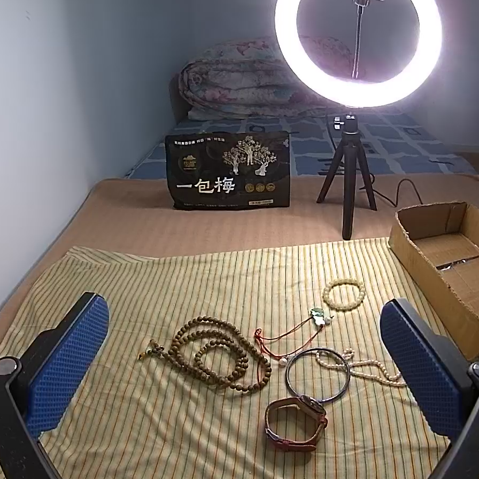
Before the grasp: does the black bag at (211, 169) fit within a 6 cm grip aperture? no
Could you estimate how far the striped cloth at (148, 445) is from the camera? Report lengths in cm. About 25.2 cm from the camera.
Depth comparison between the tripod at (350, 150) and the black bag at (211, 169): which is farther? The black bag is the farther one.
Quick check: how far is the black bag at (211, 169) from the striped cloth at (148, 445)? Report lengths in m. roughly 0.480 m
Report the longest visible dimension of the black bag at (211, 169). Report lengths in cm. 23.5 cm end to end.
